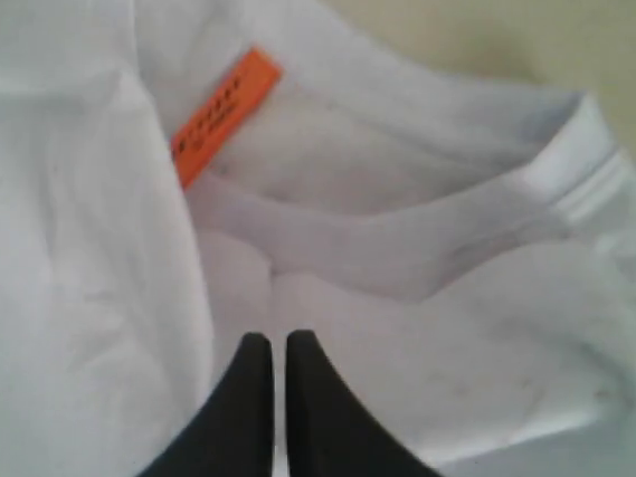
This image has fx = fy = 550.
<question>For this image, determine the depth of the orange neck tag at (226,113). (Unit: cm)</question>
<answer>Around 19.1 cm.</answer>
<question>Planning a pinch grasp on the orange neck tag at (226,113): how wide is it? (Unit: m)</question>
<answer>That'd be about 0.015 m.</answer>
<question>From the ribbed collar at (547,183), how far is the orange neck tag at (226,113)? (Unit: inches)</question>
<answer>~4.2 in</answer>
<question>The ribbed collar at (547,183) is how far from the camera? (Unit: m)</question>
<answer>Approximately 0.170 m.</answer>
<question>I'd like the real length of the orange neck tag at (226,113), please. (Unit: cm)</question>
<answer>I'd say 5.0 cm.</answer>
